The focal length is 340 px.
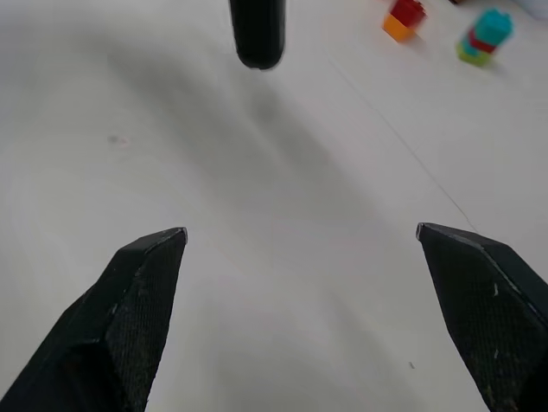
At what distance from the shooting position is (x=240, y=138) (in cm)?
27.3

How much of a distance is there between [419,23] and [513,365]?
1.465ft

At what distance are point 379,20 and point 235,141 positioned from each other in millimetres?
286

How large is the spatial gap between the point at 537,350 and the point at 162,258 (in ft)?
0.255

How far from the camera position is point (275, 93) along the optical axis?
1.010ft

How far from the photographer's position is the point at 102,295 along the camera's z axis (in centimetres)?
6.3

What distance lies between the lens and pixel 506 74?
0.432 m

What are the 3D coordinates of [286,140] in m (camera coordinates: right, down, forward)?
(0.010, -0.054, 0.284)

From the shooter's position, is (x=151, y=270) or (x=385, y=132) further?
(x=385, y=132)

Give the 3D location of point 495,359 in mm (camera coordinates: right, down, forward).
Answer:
(44, 30, 67)

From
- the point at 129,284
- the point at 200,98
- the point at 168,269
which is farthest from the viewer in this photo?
the point at 200,98

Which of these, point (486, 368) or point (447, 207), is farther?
point (447, 207)

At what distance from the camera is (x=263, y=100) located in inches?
11.80

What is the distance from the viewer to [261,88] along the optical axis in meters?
0.306

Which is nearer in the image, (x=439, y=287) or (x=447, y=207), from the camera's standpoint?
(x=439, y=287)

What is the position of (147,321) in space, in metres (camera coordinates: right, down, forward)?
(-0.027, 0.025, 0.072)

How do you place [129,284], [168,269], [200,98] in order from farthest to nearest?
[200,98], [168,269], [129,284]

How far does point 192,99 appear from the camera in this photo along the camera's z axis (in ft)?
0.918

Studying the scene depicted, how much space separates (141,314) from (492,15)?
1.641ft

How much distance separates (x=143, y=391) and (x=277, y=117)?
254 millimetres

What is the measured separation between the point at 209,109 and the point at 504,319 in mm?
255

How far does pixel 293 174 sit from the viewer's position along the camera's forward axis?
10.57 inches

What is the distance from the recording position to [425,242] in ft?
0.327
